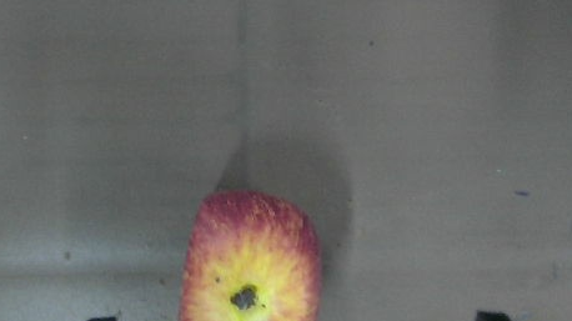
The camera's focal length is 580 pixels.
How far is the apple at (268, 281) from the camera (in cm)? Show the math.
Physical size ≈ 5.2 cm
Edges: (184, 271), (319, 288)
Apparent size = √((319 − 184)² + (288 − 271)²) = 136 px
Distance from the camera = focal length × physical size / apparent size = 580 × 5.2 / 136 = 22.2 cm
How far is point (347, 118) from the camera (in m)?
0.28
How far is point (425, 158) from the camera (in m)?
0.28
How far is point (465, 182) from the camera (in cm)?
27.6
